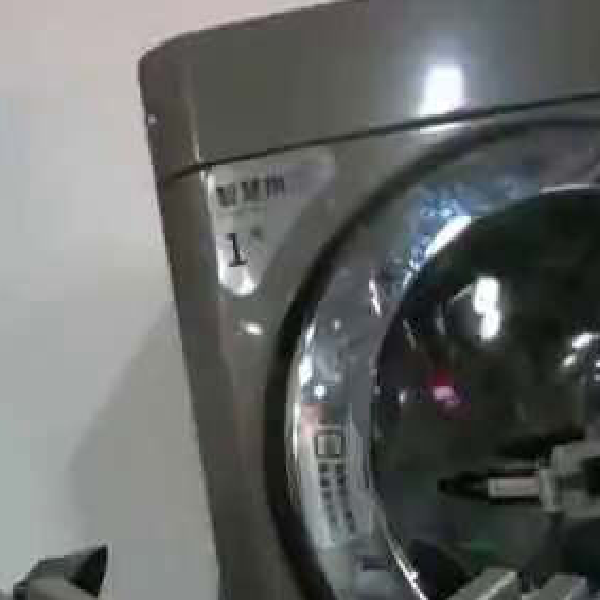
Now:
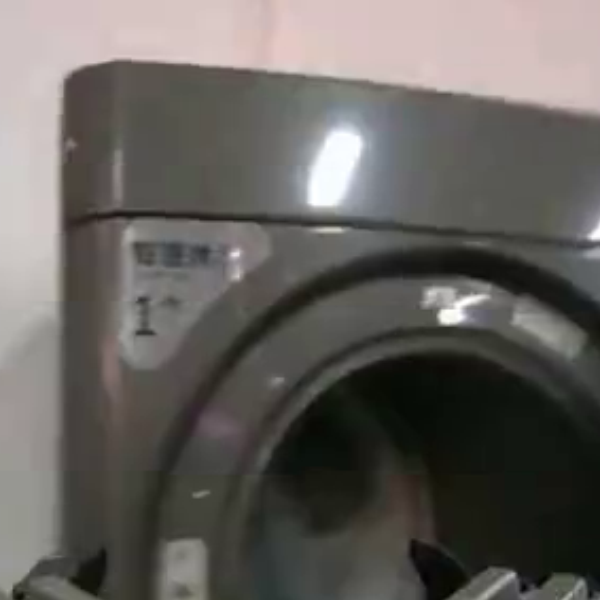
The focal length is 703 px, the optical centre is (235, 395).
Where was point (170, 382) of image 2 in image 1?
[269, 302]
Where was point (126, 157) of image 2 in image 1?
[198, 117]
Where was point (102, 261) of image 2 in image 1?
[190, 213]
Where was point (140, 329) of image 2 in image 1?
[233, 261]
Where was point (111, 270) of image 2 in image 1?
[199, 218]
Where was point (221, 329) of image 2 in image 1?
[307, 246]
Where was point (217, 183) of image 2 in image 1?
[281, 116]
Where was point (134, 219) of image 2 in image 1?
[213, 168]
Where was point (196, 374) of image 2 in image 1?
[291, 290]
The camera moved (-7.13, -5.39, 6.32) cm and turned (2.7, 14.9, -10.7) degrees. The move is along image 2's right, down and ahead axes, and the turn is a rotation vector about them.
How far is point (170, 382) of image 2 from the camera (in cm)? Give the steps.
Same point in image 1: (269, 302)
Lens distortion: small
Without the rotation = (269, 302) rotated by (-2.7, -14.9, 10.7) degrees = (99, 325)
Parallax in x = 99 - 170 = -71 px
Pixels from centre = 99 - 235 = -136 px
Depth = (focal length × move right - pixels from centre × move ahead) / parallax = (703 × (-7.13) - (-136) × 6.32) / (-71) = (-5012.39 - (-859.52)) / (-71) = -4152.87 / (-71) = 58.5 cm
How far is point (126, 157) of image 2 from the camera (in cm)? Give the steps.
Same point in image 1: (198, 117)
Lens distortion: small
Without the rotation = (198, 117) rotated by (-2.7, -14.9, 10.7) degrees = (63, 125)
Parallax in x = 63 - 126 = -63 px
Pixels from centre = 63 - 235 = -172 px
Depth = (focal length × move right - pixels from centre × move ahead) / parallax = (703 × (-7.13) - (-172) × 6.32) / (-63) = (-5012.39 - (-1087.04)) / (-63) = -3925.35 / (-63) = 62.3 cm
